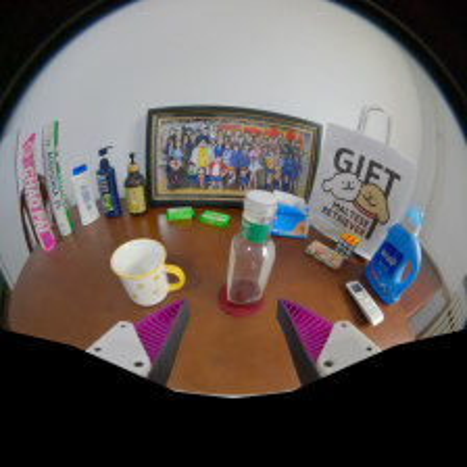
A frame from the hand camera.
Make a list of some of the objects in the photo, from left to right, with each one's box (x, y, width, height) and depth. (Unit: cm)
white bottle: [71, 165, 29, 60]; 47.9 cm
dark blue pump bottle: [96, 146, 25, 73]; 42.4 cm
white mug: [110, 238, 76, 68]; 32.0 cm
brown pump bottle: [125, 152, 23, 63]; 49.2 cm
framed group photo: [146, 106, 175, 100]; 54.2 cm
green small box: [167, 206, 27, 15]; 53.2 cm
green small box: [198, 211, 33, 16]; 52.2 cm
red round coaster: [217, 284, 48, 33]; 30.4 cm
blue tissue pack: [271, 204, 38, 34]; 50.8 cm
white gift bag: [309, 106, 108, 153]; 40.8 cm
white remote control: [346, 281, 38, 44]; 31.8 cm

